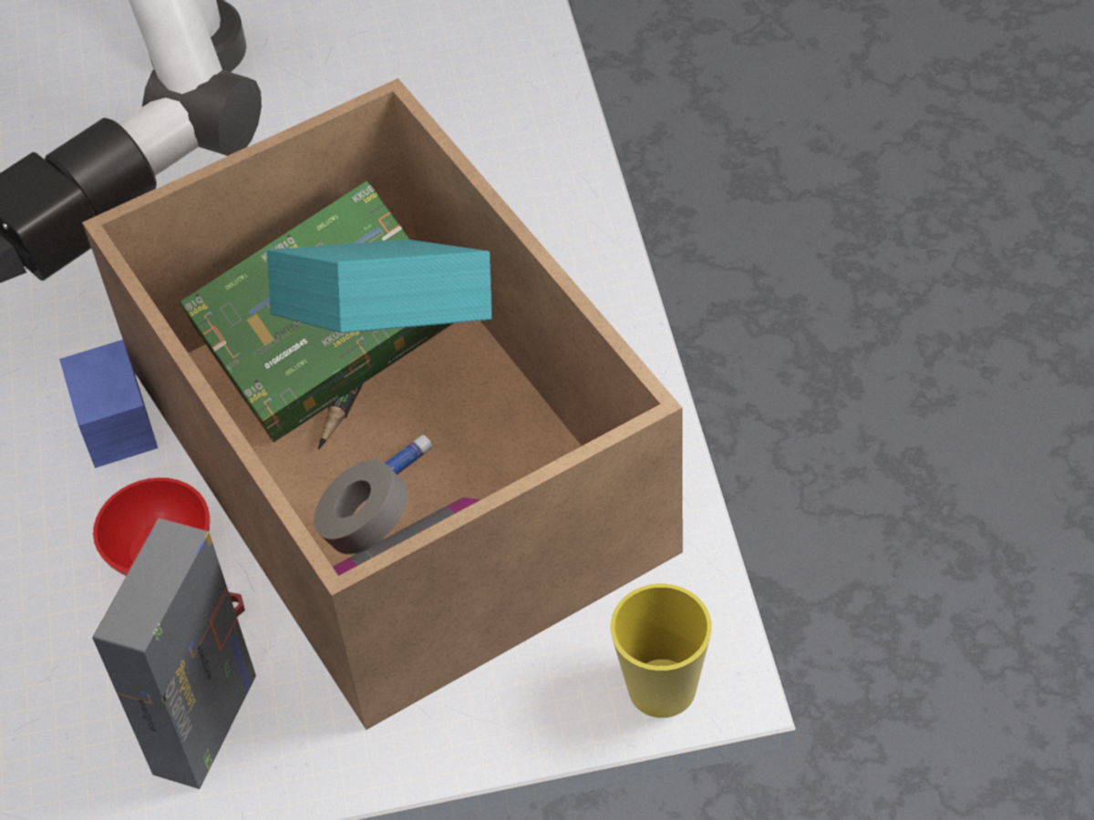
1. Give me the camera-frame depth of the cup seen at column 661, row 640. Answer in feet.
Roughly 4.6 feet
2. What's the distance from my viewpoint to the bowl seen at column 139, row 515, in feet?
Roughly 4.9 feet
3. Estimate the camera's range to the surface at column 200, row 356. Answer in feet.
Roughly 5.2 feet
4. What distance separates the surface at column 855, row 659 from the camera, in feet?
Roughly 7.3 feet
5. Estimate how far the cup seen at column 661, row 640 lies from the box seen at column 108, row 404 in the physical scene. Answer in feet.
Roughly 1.5 feet
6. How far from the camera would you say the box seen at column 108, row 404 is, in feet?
Roughly 4.9 feet
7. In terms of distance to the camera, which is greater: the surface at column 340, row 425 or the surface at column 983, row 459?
The surface at column 983, row 459
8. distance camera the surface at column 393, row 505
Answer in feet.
Roughly 4.6 feet
